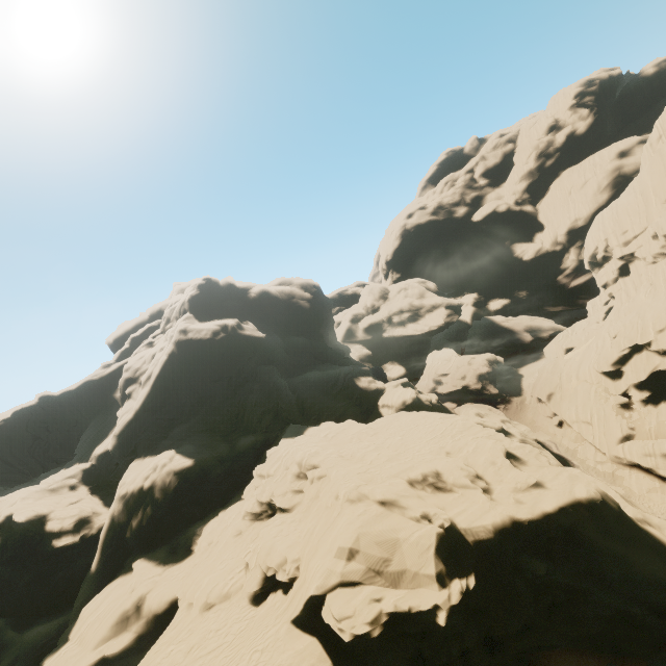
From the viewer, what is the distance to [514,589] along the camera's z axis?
2009cm

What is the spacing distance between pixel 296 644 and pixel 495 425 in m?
34.2

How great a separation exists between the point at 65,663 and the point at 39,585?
13395 mm

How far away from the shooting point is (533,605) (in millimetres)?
20062

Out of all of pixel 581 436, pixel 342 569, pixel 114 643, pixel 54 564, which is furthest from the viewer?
pixel 581 436

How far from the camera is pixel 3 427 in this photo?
52656 millimetres

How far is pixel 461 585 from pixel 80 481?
45008 mm

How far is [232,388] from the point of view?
4897 cm

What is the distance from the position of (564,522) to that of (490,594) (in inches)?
290

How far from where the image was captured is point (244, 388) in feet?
162

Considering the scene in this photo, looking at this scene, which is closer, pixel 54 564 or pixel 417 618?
pixel 417 618

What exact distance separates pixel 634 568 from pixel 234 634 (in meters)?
25.2

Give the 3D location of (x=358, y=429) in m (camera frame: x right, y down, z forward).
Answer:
(2.94, 11.11, 38.44)

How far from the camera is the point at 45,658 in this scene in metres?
26.1

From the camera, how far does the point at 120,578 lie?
98.8 ft

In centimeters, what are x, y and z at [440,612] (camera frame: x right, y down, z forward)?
(518, 1343, 1600)

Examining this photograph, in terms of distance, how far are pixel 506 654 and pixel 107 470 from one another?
4504 centimetres

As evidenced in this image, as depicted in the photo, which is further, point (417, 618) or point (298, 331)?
point (298, 331)

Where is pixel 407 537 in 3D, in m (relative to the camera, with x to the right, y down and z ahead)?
(4.38, 12.03, 19.59)

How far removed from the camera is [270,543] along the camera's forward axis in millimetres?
23062

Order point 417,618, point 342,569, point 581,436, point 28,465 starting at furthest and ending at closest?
1. point 28,465
2. point 581,436
3. point 342,569
4. point 417,618

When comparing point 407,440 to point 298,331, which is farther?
point 298,331

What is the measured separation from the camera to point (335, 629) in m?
15.5
